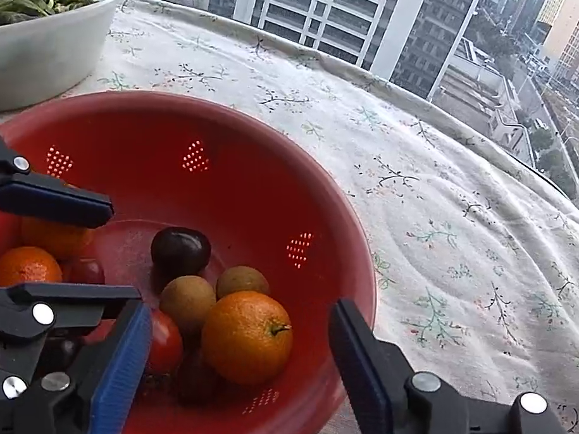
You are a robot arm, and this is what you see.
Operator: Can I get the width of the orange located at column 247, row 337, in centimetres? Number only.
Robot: 3.6
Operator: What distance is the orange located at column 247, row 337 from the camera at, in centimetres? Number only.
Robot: 14.2
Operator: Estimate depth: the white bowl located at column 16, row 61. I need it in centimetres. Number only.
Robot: 23.0
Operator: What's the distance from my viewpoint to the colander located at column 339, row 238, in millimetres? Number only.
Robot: 172
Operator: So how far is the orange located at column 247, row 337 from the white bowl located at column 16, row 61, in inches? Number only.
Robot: 9.4
